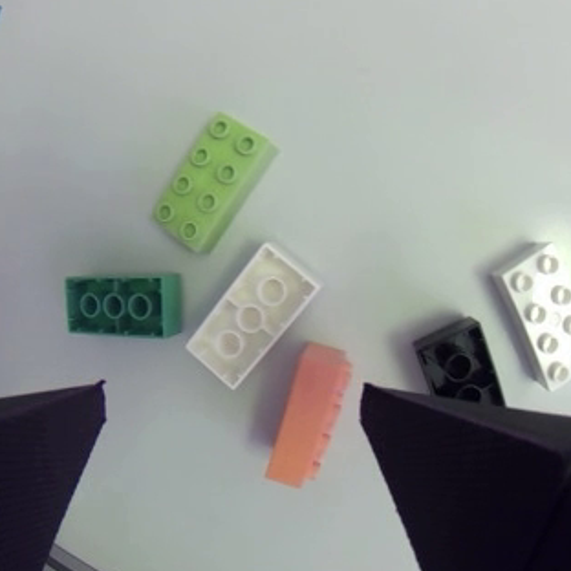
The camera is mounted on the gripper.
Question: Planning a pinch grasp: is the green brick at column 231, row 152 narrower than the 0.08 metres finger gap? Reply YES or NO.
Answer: YES

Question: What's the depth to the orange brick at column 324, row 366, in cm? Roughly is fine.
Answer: 17 centimetres

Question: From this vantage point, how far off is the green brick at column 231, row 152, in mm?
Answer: 186 millimetres

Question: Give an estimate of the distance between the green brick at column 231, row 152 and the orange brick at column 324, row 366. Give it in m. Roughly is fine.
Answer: 0.10 metres

